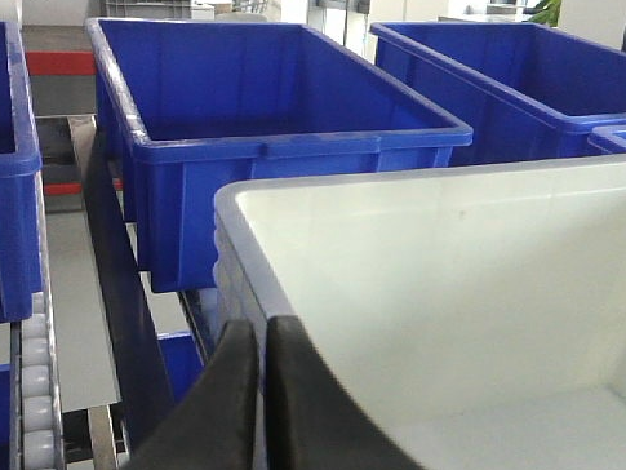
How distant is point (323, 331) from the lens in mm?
433

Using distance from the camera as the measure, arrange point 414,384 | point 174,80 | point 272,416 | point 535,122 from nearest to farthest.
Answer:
1. point 272,416
2. point 414,384
3. point 535,122
4. point 174,80

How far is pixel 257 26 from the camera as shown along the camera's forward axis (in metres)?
0.951

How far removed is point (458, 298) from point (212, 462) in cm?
40.3

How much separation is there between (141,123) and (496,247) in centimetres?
32.9

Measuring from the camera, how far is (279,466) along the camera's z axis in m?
0.086

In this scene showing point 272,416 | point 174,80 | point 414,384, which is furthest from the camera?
point 174,80

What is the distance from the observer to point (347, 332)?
0.441 meters

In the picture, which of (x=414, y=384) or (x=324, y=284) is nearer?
(x=324, y=284)

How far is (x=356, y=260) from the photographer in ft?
1.356

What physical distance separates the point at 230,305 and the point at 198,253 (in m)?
0.276

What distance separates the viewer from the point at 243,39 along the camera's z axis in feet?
3.104

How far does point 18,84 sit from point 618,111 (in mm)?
833

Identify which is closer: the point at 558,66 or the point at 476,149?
the point at 476,149

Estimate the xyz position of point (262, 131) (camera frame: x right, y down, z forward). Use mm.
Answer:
(-81, -166, 1008)

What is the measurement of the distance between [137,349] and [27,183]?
16.4 centimetres

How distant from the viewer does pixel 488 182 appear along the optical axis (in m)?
0.422

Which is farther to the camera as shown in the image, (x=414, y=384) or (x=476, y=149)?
(x=476, y=149)

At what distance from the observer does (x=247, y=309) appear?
309 mm

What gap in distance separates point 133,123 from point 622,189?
1.320 ft

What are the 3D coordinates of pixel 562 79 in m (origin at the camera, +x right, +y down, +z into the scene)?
(0.410, -0.258, 1.083)

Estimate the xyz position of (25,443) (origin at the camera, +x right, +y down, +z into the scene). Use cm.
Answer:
(-21.3, 15.4, 46.7)

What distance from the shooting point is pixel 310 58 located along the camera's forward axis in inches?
37.43
